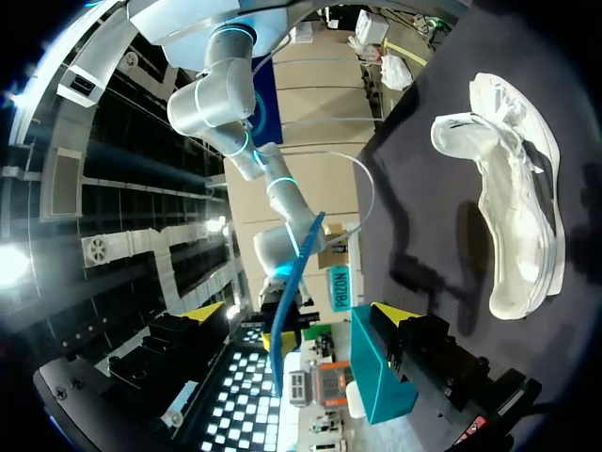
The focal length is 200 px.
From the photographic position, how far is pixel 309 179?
85.14 inches

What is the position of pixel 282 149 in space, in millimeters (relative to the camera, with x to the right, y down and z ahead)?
(-186, -907, 2082)

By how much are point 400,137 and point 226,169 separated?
2.035m

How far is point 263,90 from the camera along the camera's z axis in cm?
148.8

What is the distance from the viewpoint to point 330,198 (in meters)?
2.217

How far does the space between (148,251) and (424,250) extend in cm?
550.8

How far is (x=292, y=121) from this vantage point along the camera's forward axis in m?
2.065

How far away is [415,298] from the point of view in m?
0.462

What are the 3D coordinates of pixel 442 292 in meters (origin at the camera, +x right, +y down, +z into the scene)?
(0.314, 0.135, 0.339)

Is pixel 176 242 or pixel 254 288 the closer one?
pixel 254 288

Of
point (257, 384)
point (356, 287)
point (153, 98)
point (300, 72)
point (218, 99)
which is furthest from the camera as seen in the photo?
point (257, 384)

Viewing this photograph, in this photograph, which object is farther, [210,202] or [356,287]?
[210,202]

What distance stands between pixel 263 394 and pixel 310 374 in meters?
4.103

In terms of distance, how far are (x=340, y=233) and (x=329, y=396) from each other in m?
2.513

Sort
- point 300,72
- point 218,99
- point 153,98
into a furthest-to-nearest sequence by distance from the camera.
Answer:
1. point 153,98
2. point 300,72
3. point 218,99

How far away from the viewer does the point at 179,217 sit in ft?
17.219

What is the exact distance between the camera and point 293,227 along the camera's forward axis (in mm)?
497

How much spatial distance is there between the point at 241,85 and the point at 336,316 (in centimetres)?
281.6

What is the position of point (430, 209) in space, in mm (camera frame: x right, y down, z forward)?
(300, -49, 383)

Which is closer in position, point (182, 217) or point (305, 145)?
point (305, 145)

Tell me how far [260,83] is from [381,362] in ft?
6.729

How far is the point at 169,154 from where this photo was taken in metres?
4.704

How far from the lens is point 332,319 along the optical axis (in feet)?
8.560
